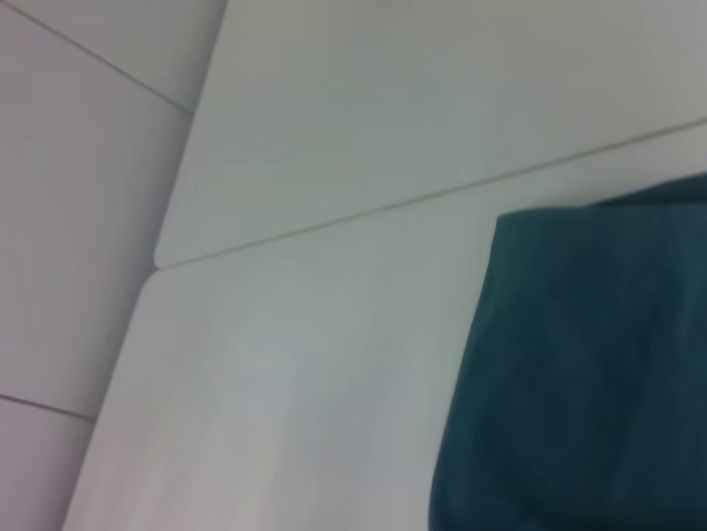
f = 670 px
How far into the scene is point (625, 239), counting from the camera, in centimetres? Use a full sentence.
Along the camera's viewing axis, point (625, 239) is 30.6 cm out.
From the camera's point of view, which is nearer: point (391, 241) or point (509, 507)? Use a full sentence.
For point (391, 241) versus point (509, 507), closer to the camera is point (509, 507).
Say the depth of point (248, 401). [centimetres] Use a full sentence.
From the lens, point (248, 401) is about 52.0 cm away.
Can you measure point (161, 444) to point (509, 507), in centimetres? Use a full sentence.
The direct distance between point (161, 444) and point (509, 507) works out to 38.3 cm.
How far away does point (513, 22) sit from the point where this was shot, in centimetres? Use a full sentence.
The camera depth at point (513, 22) is 46.0 cm.
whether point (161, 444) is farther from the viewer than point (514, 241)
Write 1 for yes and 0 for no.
1
